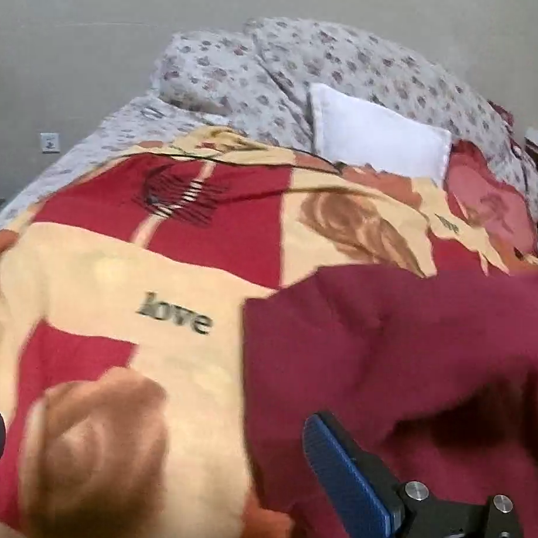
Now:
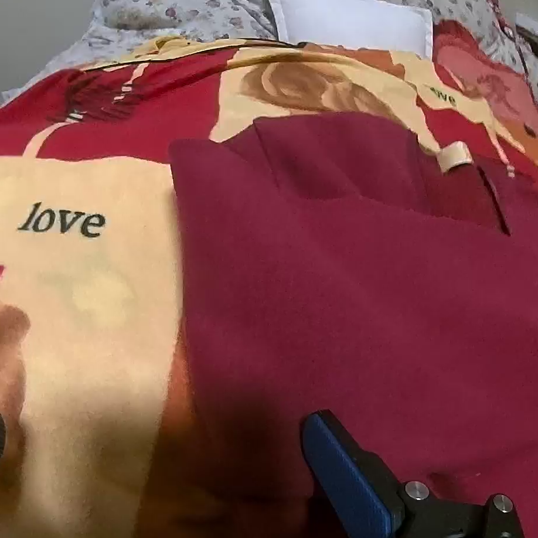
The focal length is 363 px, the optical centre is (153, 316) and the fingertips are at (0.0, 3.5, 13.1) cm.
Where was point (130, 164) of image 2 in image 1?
[227, 279]
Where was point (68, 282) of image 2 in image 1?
[189, 366]
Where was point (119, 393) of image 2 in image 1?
[232, 450]
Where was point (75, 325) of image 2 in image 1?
[202, 401]
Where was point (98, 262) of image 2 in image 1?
[210, 356]
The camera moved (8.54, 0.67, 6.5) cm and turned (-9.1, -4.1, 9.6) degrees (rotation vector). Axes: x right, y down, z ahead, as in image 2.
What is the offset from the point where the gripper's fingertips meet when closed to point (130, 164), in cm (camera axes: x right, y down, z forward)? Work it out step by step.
In image 1: (227, 279)
Lens distortion: small
Corrected for the turn = (227, 279) rotated by (9.1, 4.1, -9.6) degrees = (245, 203)
Parallax in x = 245 - 130 = 115 px
Pixels from centre = 245 - 153 = 92 px
Depth = (focal length * move right - pixels from centre * move ahead) / parallax = (363 * 8.54 - 92 * 6.5) / 115 = (3100.02 - 598) / 115 = 2502.02 / 115 = 21.8 cm
Right of the camera ≈ -1.5 cm
Down from the camera ≈ -9.7 cm
Offset = (right, down, depth) - fingertips = (-1.5, -9.7, 21.8) - (0.0, 3.5, 13.1) = (-1.5, -13.2, 8.7) cm
Between the fingers? no
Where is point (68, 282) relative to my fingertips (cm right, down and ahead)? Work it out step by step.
In image 1: (189, 366)
Lens distortion: small
Corrected for the turn = (189, 366) rotated by (9.1, 4.1, -9.6) degrees = (218, 300)
Parallax in x = 218 - 68 = 150 px
Pixels from centre = 218 - 153 = 65 px
Depth = (focal length * move right - pixels from centre * move ahead) / parallax = (363 * 8.54 - 65 * 6.5) / 150 = (3100.02 - 422.5) / 150 = 2677.52 / 150 = 17.9 cm
Right of the camera = (x - centre x) * depth / focal length = (68 - 153) * 17.9 / 363 = -4.2 cm
Down from the camera = (y - centre y) * depth / focal length = (282 - 316) * 17.9 / 363 = -1.7 cm
Offset = (right, down, depth) - fingertips = (-4.2, -1.7, 17.9) - (0.0, 3.5, 13.1) = (-4.2, -5.2, 4.8) cm
Between the fingers? no
